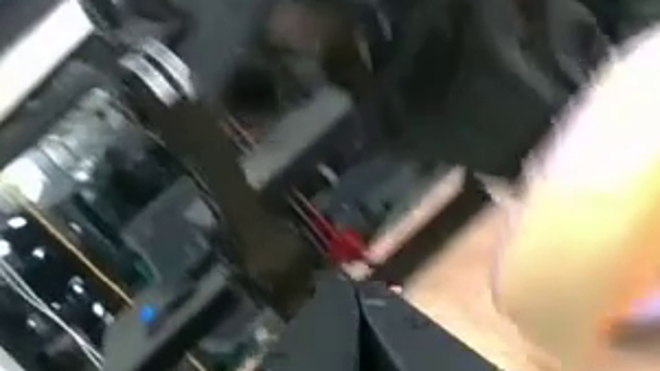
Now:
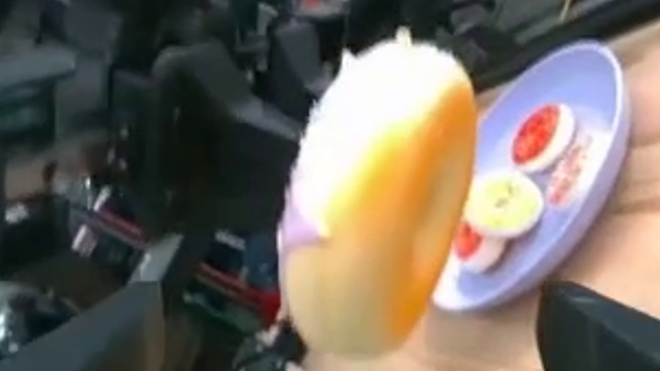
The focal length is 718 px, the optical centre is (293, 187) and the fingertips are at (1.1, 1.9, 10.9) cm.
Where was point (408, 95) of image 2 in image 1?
out of view
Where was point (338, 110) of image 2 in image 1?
[637, 79]
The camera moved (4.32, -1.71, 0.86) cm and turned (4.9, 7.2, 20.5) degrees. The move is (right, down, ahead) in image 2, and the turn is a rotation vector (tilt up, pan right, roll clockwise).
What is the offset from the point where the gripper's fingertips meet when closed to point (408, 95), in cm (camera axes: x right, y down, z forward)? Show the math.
In image 1: out of view, so can't triangulate
Depth by eye ≈ 16.3 cm
Right of the camera = (x − centre x) × depth ÷ focal length = (408 − 293) × 16.3 ÷ 718 = 2.6 cm
Down from the camera = (y − centre y) × depth ÷ focal length = (95 − 187) × 16.3 ÷ 718 = -2.1 cm
Offset = (right, down, depth) − fingertips = (2.6, -2.1, 16.3) − (1.1, 1.9, 10.9) = (1.5, -4.0, 5.4) cm
Would closing now pinch that exact spot? no
